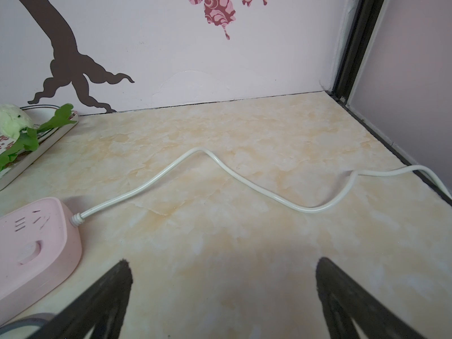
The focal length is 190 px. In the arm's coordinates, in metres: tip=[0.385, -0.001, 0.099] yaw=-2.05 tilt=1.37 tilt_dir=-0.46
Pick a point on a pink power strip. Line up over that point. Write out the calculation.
Pink power strip: pixel (20, 256)
Where the gripper would land: (233, 324)
Offset right in the image ≈ -0.182 m
Offset up in the image ≈ 0.038 m
Image right, in the arm's axes = (cos(yaw), sin(yaw)) = (cos(-2.05), sin(-2.05)) = (-0.461, -0.887)
Image up, in the arm's axes = (-sin(yaw), cos(yaw)) = (0.887, -0.461)
Move = offset right · image right + offset up · image up = -0.182 · (-0.461, -0.887) + 0.038 · (0.887, -0.461) = (0.118, 0.144) m
Target = tip + move = (0.385, -0.001) + (0.118, 0.144) = (0.503, 0.143) m
Distance to move = √(0.118² + 0.144²) = 0.186 m
Already lined up (within 0.02 m)? 0.186 ≥ 0.02, so no
